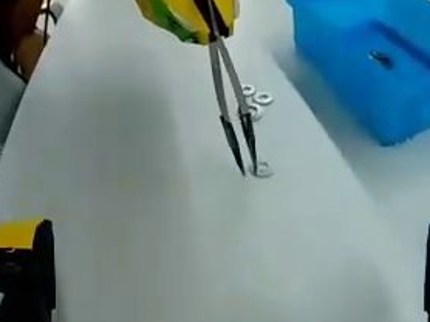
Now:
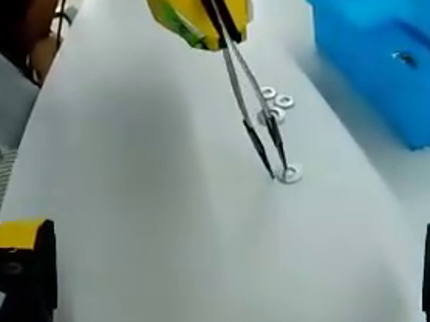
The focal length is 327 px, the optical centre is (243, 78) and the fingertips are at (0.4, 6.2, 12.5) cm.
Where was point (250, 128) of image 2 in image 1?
[227, 123]
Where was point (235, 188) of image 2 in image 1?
[216, 183]
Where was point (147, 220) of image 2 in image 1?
[132, 214]
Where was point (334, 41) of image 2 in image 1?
[313, 41]
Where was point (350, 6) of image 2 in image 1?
[329, 8]
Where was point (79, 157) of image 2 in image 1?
[66, 152]
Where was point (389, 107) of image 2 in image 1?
[362, 105]
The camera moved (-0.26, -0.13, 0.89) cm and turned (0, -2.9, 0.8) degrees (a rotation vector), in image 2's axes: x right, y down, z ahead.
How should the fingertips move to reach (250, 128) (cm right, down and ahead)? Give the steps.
In image 1: (227, 123)
Lens distortion: small
Corrected for the turn = (227, 123) rotated by (0, 2.9, -0.8) degrees = (244, 123)
Disparity in x = 244 − 250 = -6 px, too small to triangulate
Estimated depth ≈ 18.3 cm
Right of the camera = (x − centre x) × depth / focal length = (250 − 243) × 18.3 / 327 = 0.4 cm
Down from the camera = (y − centre y) × depth / focal length = (128 − 78) × 18.3 / 327 = 2.8 cm
From the fingertips = (right, down, depth) − fingertips = (0.4, 2.8, 18.3) − (0.4, 6.2, 12.5) = (0.0, -3.4, 5.8) cm
Between the fingers? no
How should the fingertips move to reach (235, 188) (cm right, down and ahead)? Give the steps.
In image 1: (216, 183)
Lens distortion: small
Corrected for the turn = (216, 183) rotated by (0, 2.9, -0.8) degrees = (234, 183)
Disparity in y = 183 − 188 = -5 px, too small to triangulate
Estimated depth ≈ 18.4 cm
Right of the camera ≈ -0.5 cm
Down from the camera ≈ 6.4 cm
From the fingertips = (right, down, depth) − fingertips = (-0.5, 6.4, 18.4) − (0.4, 6.2, 12.5) = (-0.9, 0.2, 5.9) cm
Between the fingers? no
